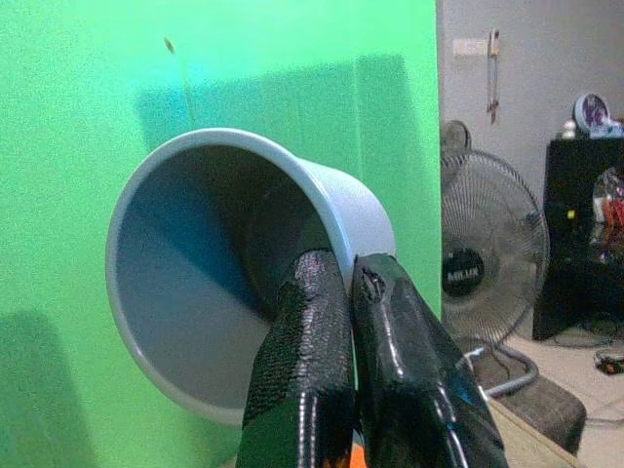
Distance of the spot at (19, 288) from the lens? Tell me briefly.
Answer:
25.8cm from the camera.
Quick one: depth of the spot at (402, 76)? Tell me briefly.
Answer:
Around 35.2cm.
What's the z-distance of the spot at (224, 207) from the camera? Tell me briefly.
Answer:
15.1cm, roughly.
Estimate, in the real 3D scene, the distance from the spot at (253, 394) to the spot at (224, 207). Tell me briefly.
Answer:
Just about 10.0cm.
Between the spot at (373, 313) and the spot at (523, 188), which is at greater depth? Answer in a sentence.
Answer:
The more distant is the spot at (523, 188).
